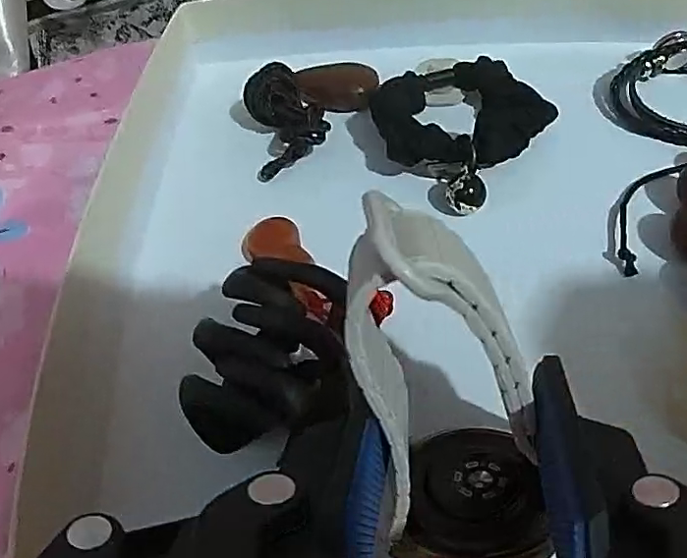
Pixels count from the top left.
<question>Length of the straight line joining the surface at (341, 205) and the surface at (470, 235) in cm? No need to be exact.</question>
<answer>5</answer>
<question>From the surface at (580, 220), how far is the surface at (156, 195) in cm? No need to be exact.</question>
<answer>15</answer>
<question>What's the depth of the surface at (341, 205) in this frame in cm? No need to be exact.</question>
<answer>21</answer>
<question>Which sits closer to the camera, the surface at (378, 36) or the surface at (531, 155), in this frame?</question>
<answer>surface at (531, 155)</answer>
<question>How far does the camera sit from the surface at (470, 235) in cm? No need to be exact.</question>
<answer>19</answer>
